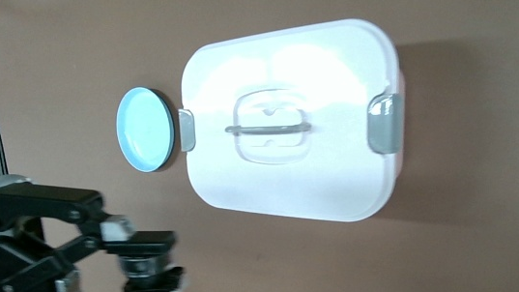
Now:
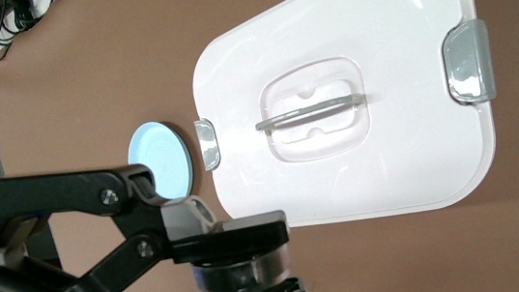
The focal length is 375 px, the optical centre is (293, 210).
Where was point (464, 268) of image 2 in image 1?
[373, 266]
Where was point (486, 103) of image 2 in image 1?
[391, 155]
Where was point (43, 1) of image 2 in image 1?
out of view
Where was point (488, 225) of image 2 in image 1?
[396, 237]
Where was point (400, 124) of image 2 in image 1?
[331, 154]
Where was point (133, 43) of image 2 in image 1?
[138, 10]
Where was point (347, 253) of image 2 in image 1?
[289, 236]
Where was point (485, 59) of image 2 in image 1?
[396, 124]
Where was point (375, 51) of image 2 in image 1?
[323, 95]
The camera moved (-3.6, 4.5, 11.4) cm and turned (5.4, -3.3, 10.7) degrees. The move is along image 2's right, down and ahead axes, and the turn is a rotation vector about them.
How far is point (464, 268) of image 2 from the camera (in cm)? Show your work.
In image 1: (373, 266)
Lens distortion: small
Corrected for the turn = (373, 266) rotated by (-5.4, 3.3, -10.7) degrees = (410, 285)
Disparity in x = 410 - 464 = -54 px
Pixels from centre = 410 - 293 = 117 px
Depth = (focal length * move right - pixels from centre * move ahead) / disparity = (375 * (-3.6) - 117 * 11.4) / (-54) = (-1350 - 1333.8) / (-54) = -2683.8 / (-54) = 49.7 cm
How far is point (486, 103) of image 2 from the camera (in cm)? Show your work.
In image 1: (391, 155)
Lens distortion: small
Corrected for the turn = (391, 155) rotated by (-5.4, 3.3, -10.7) degrees = (404, 171)
Disparity in x = 404 - 486 = -82 px
Pixels from centre = 404 - 293 = 111 px
Depth = (focal length * move right - pixels from centre * move ahead) / disparity = (375 * (-3.6) - 111 * 11.4) / (-82) = (-1350 - 1265.4) / (-82) = -2615.4 / (-82) = 31.9 cm
